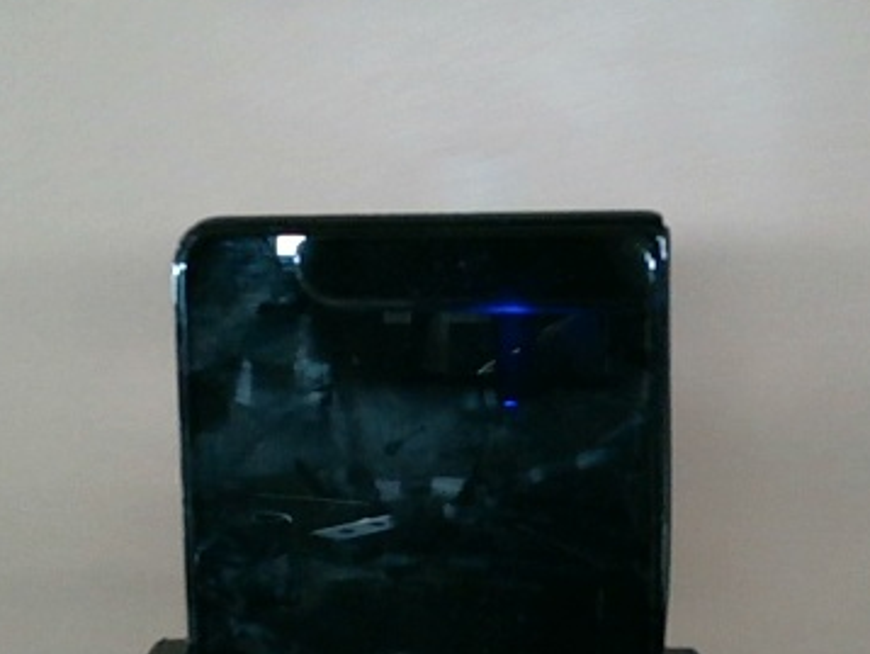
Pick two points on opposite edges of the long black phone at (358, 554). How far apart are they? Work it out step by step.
Actual size ≈ 6.8 cm
Opposite edges: (188, 554), (667, 554)
Apparent size = 667 - 188 = 479 px
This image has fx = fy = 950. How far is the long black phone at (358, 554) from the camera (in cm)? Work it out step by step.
Depth = focal length * actual size / apparent size = 950 * 6.8 / 479 = 13.5 cm
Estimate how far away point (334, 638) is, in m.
0.133
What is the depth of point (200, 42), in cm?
26.9
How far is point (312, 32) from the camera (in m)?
0.268
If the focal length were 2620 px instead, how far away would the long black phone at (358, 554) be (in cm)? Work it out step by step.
Depth = focal length * actual size / apparent size = 2620 * 6.8 / 479 = 37.2 cm
